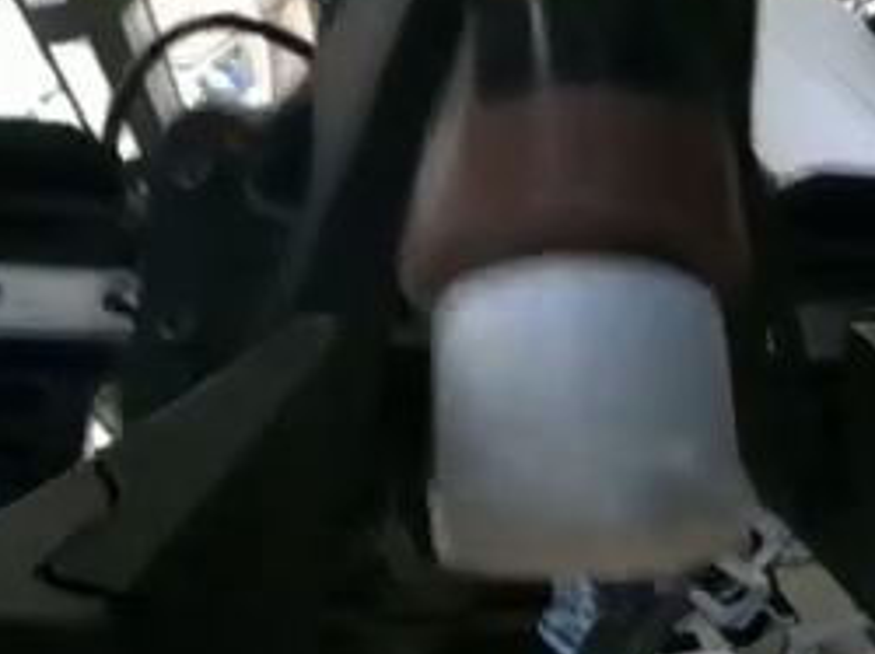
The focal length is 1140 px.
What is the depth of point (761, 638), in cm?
119.4
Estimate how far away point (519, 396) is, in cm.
9.2
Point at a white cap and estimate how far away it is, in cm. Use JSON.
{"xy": [593, 487], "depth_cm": 8.8}
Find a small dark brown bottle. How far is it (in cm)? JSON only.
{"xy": [575, 257], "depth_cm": 9.5}
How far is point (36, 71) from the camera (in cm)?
305.4
